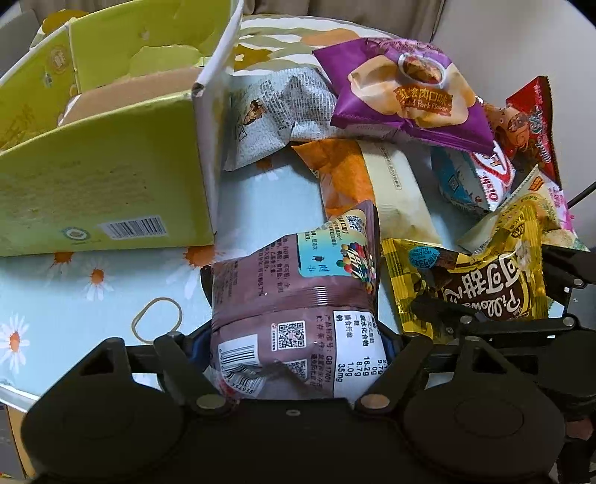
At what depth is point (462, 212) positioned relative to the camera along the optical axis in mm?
241

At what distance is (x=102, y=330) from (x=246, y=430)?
0.168 m

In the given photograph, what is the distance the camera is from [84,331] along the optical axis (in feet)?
0.515

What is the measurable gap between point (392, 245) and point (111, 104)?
352 millimetres

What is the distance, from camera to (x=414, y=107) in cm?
15.4

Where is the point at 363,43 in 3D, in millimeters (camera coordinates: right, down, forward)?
(52, -160, 155)

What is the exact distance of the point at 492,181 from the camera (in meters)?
0.170

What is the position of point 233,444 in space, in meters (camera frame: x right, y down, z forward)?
(-0.012, 0.037, 0.046)

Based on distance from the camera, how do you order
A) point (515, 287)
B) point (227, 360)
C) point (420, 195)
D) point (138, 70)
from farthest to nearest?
point (138, 70) > point (420, 195) > point (515, 287) > point (227, 360)

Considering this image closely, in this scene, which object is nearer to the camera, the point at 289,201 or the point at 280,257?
the point at 280,257

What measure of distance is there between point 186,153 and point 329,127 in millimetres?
128

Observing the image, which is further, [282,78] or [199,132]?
[282,78]

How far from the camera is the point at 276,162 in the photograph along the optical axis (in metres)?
0.238

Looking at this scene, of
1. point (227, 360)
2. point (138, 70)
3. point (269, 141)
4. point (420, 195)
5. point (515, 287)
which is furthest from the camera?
point (138, 70)

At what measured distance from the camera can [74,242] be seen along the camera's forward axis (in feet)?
0.502

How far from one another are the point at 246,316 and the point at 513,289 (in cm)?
14.4

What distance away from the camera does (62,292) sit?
0.165m

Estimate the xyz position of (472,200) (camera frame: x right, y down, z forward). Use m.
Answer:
(0.142, -0.046, 0.185)

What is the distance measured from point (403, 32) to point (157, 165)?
5.205 feet

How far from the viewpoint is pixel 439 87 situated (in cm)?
14.2

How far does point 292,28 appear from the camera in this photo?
76.0 centimetres

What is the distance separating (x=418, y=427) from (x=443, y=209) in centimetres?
24.1

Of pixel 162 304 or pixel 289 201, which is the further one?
pixel 289 201
